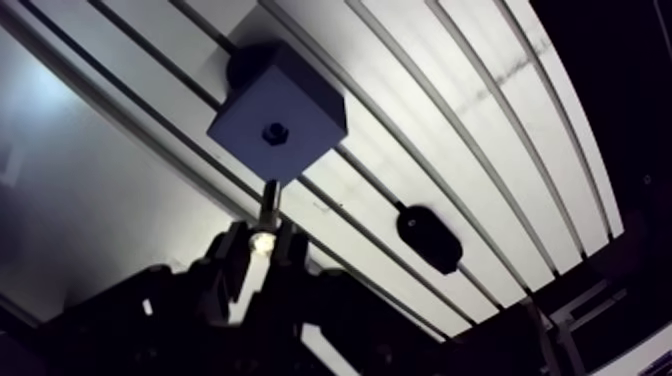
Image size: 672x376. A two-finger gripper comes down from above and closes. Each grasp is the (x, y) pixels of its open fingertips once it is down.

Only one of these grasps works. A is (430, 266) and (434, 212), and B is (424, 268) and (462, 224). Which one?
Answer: B

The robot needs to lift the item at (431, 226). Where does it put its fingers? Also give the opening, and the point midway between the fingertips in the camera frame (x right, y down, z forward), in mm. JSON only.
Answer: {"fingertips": [[401, 259], [464, 221]], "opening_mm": 85, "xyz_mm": [113, 48, 419]}

